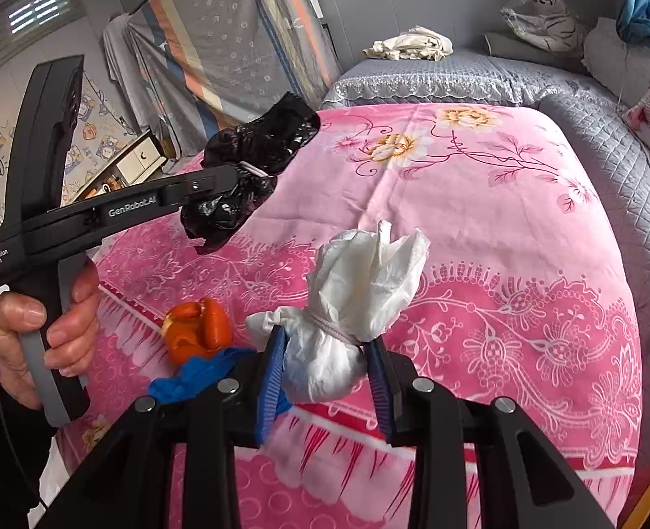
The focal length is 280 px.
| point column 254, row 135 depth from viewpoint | 19.9 centimetres |
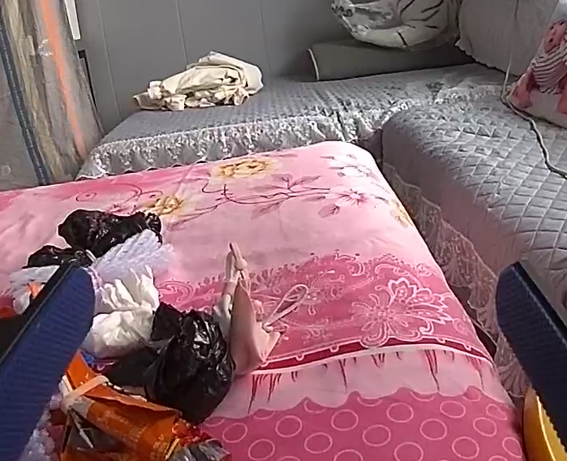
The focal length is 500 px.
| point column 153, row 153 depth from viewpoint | 148.8 centimetres |
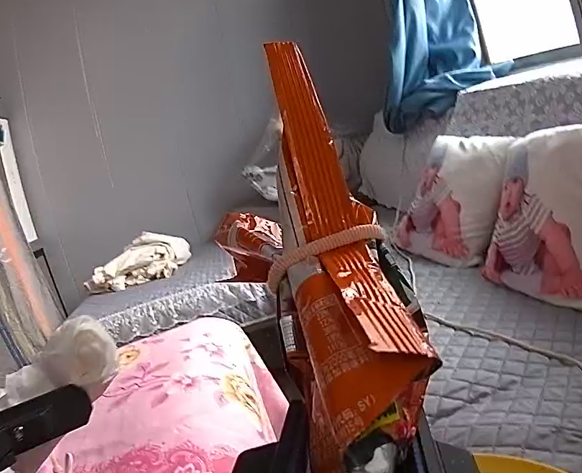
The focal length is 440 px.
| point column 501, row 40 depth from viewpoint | 168.7 centimetres |
